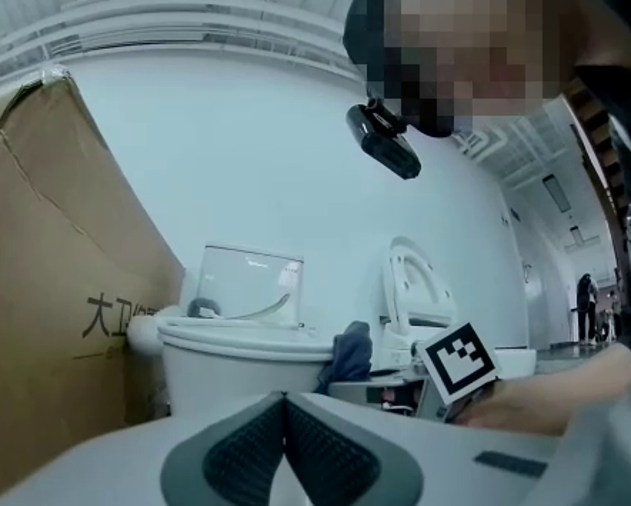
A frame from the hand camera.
What distance separates pixel (97, 179) from the camera?
[a] 12.4 cm [b] 20.7 cm
Answer:
b
What's the camera depth reading for the toilet seen at (240, 356)?
[a] 11.0 cm [b] 5.7 cm [c] 21.1 cm [d] 3.0 cm
Answer:
c
is pixel (419, 285) more distant from the lens than pixel (430, 315)
[a] No [b] Yes
Answer:
b
Is the camera closer to pixel (114, 305) than to pixel (427, 217)?
[a] Yes [b] No
Answer:
a
Depth estimate for pixel (430, 246), please.
[a] 143.5 cm [b] 253.9 cm
Answer:
a
I want to know how far pixel (464, 308) is from the camera.
[a] 433.1 cm [b] 140.6 cm [c] 246.8 cm [d] 80.1 cm
Answer:
b
What is the distance between pixel (97, 179) and the toilet seen at (240, 356), measured point to point?
[a] 31.3 cm [b] 14.3 cm
Answer:
a
Can you estimate how far pixel (427, 217) is from pixel (430, 246)?
[a] 37.1 cm [b] 22.7 cm [c] 99.3 cm [d] 60.7 cm
Answer:
b
